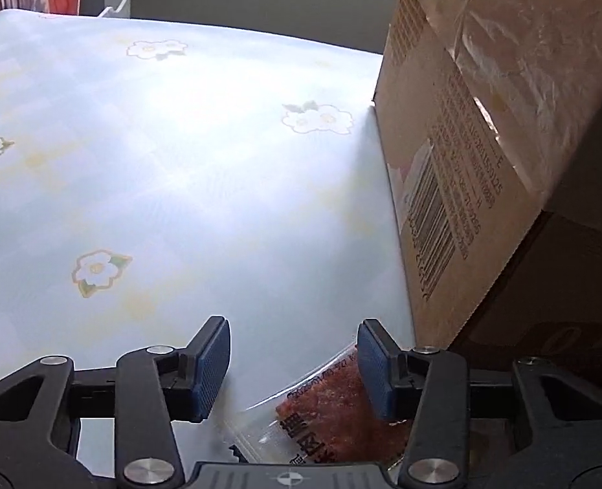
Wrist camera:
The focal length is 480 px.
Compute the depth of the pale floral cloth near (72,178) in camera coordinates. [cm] 22.2 cm
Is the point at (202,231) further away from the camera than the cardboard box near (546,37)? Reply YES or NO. YES
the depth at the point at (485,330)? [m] 0.145 m
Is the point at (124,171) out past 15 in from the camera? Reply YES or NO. NO
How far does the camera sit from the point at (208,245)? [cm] 20.8 cm
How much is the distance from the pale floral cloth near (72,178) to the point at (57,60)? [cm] 14.0 cm
